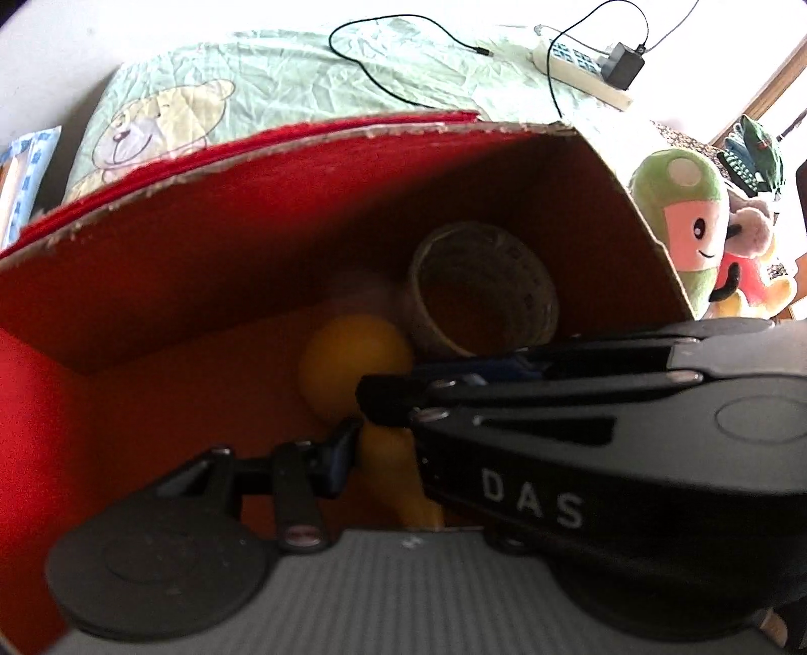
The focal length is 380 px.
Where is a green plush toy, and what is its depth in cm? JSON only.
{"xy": [679, 192], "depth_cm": 18.2}
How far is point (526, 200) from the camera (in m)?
0.192
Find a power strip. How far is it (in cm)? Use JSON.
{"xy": [573, 64], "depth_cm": 39.0}
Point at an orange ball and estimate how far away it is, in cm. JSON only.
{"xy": [354, 346], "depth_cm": 16.4}
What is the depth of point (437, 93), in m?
0.335
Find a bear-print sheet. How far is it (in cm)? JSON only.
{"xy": [183, 101], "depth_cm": 26.8}
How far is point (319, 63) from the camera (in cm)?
32.2
